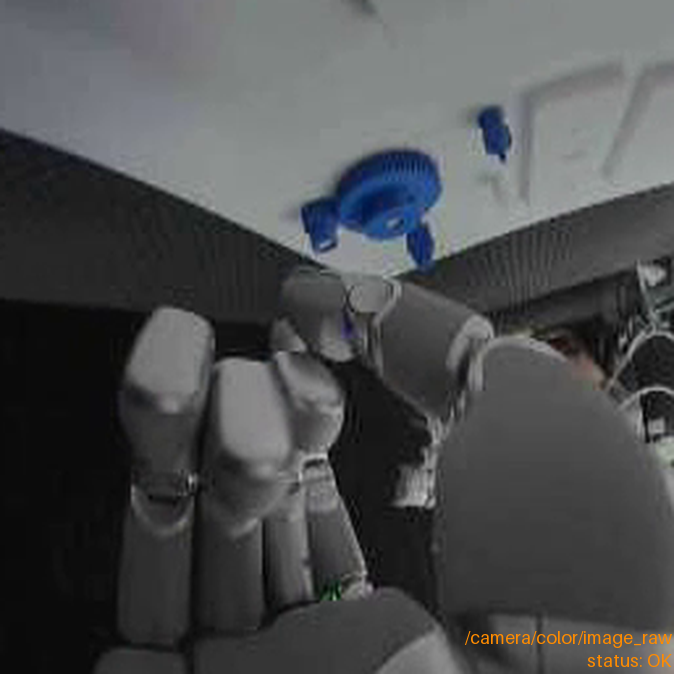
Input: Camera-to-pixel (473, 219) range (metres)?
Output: About 0.263 metres.
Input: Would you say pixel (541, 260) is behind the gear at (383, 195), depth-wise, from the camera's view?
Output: yes
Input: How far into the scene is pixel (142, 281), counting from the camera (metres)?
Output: That's 0.232 metres.
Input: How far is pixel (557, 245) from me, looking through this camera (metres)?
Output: The depth is 0.363 metres.
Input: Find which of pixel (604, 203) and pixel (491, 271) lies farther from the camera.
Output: Pixel (491, 271), I'd say.
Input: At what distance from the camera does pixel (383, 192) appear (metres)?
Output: Somewhere near 0.181 metres.
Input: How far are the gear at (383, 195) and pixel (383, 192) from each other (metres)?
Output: Approximately 0.001 metres.
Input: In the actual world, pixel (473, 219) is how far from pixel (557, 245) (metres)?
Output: Approximately 0.181 metres.
